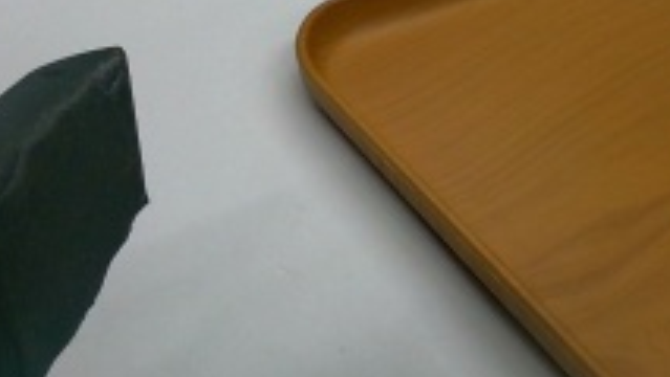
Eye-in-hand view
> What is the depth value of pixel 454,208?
16.7 cm
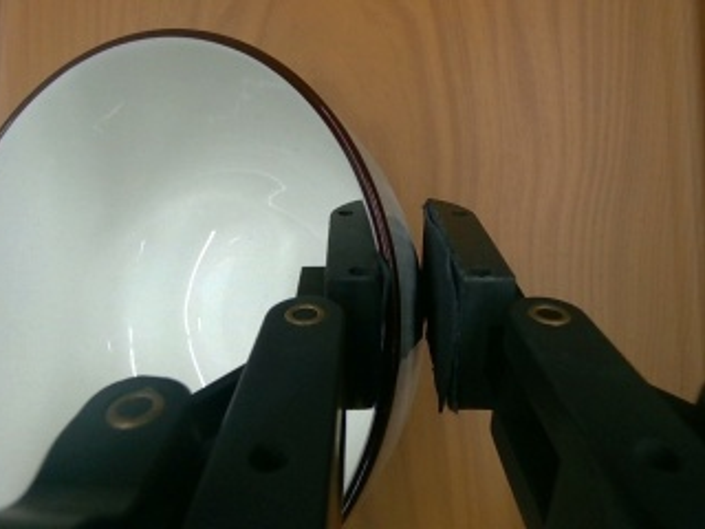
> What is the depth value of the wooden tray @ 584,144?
16.0 cm
